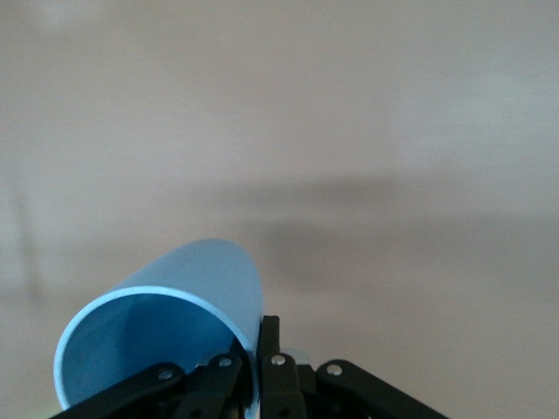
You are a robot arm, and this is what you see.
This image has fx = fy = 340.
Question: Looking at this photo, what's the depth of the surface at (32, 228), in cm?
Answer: Approximately 60.6 centimeters.

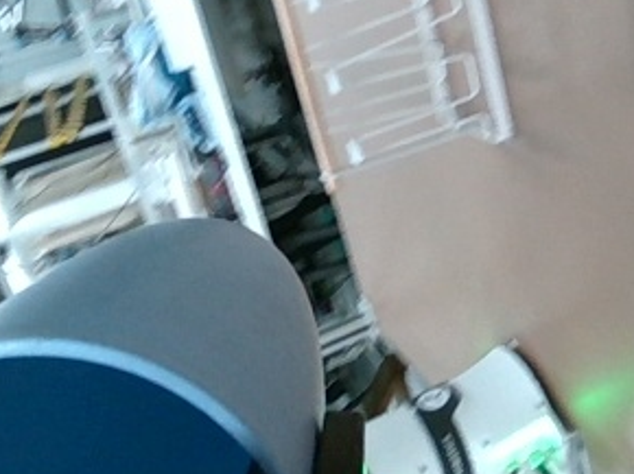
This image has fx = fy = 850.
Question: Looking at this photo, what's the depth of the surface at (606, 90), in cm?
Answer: Approximately 65.4 centimeters.

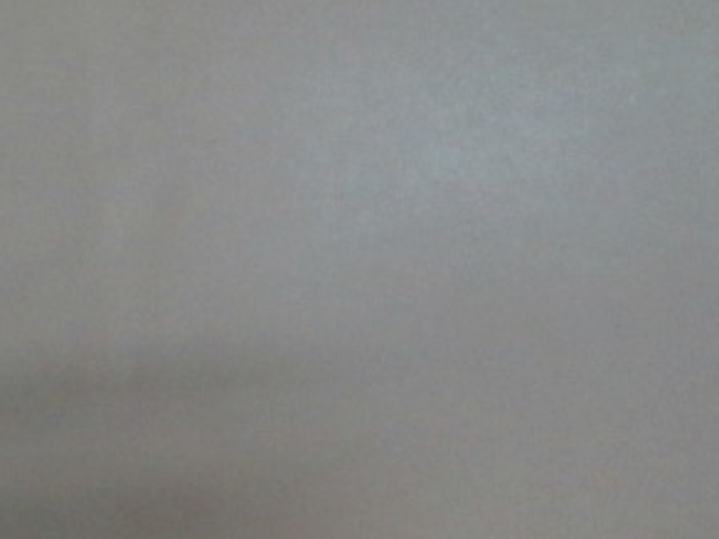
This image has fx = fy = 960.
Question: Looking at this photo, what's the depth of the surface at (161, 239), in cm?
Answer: Approximately 59.3 centimeters.

